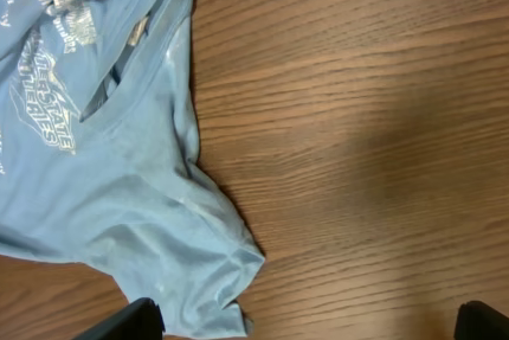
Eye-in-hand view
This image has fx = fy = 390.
fingertips to the blue cloth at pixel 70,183 - 0.370 metres
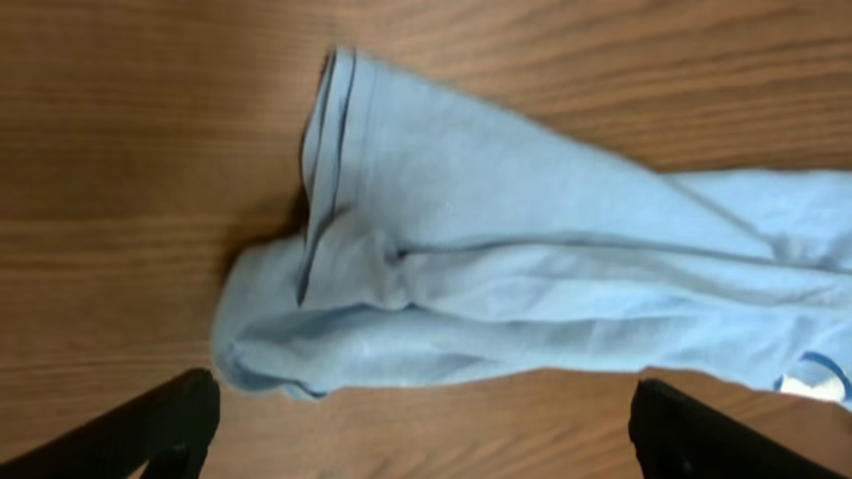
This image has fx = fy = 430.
fingertips to the cloth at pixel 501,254 - 0.142 metres
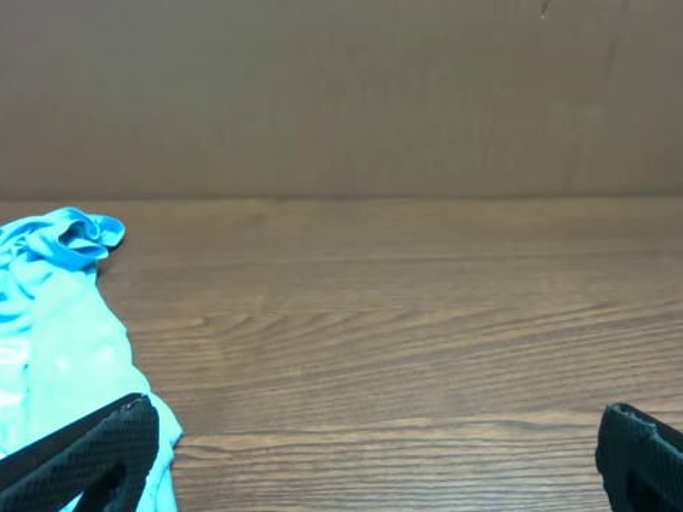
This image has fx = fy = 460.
fingertips to the blue cloth at pixel 27,346 - 0.355 metres
